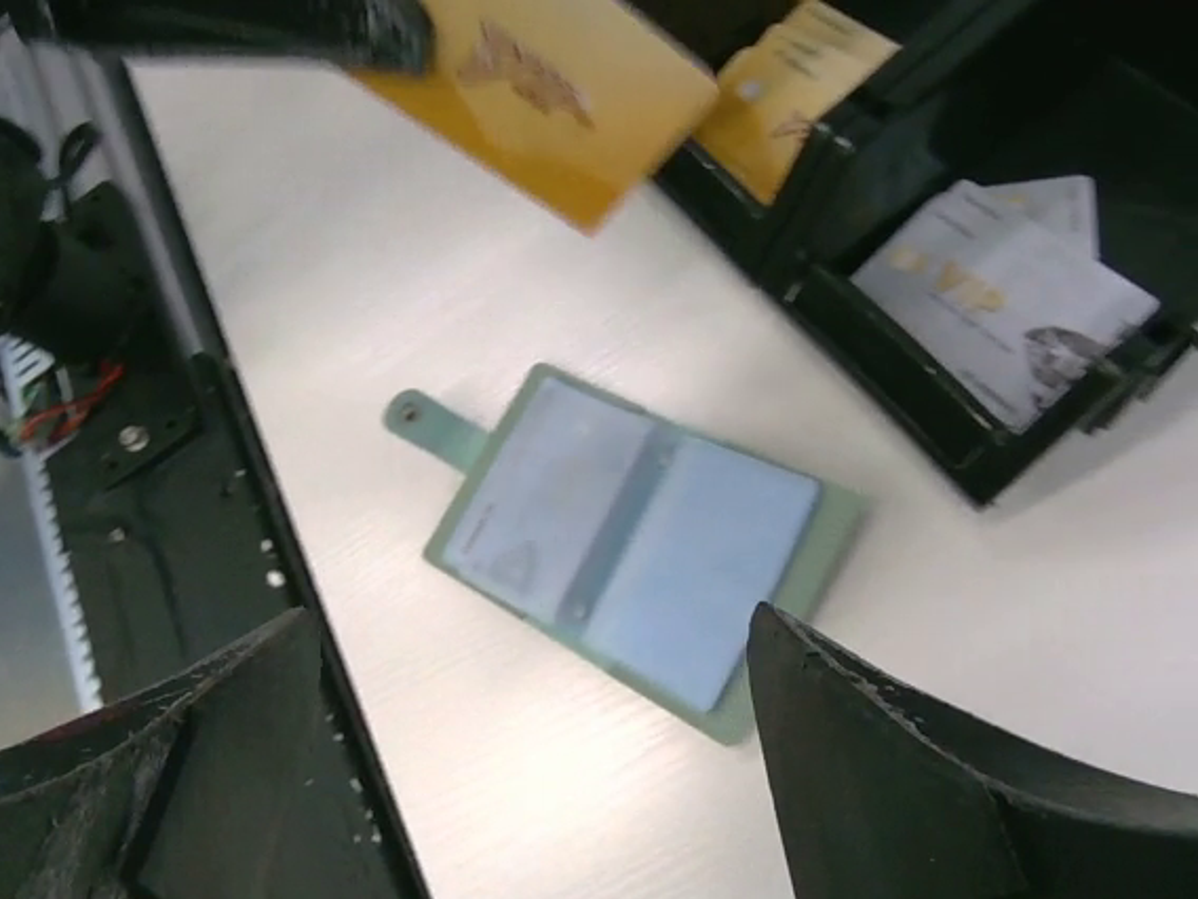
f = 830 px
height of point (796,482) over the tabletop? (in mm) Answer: 16 mm
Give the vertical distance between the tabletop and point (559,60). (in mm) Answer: 182 mm
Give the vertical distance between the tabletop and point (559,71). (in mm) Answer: 180 mm
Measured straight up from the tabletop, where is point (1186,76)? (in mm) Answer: 18 mm
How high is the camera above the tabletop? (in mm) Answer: 327 mm
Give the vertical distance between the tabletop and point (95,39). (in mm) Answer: 222 mm
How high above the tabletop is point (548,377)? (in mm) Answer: 0 mm
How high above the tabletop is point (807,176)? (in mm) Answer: 67 mm
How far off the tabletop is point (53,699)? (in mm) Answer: 0 mm
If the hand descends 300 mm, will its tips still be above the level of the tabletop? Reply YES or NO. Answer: NO
